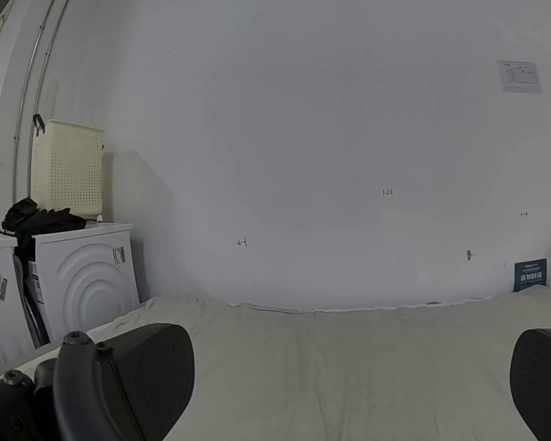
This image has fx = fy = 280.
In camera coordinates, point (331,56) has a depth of 108 centimetres.
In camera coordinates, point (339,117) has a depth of 109 centimetres.
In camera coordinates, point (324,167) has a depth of 113 centimetres.
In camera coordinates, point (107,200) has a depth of 158 centimetres.
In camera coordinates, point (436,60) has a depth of 93 centimetres.
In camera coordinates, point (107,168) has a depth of 157 centimetres.
